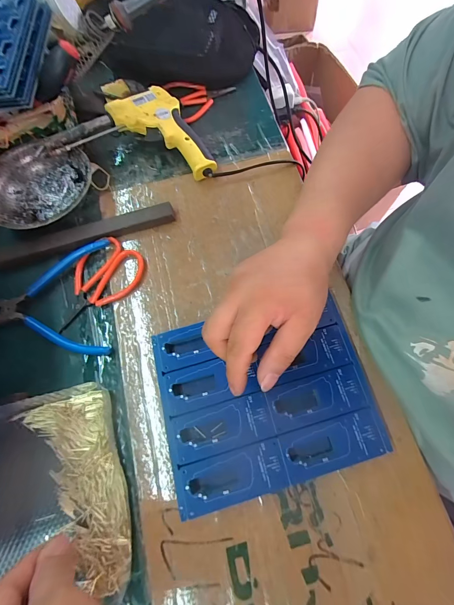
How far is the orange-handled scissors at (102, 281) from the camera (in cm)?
34.4
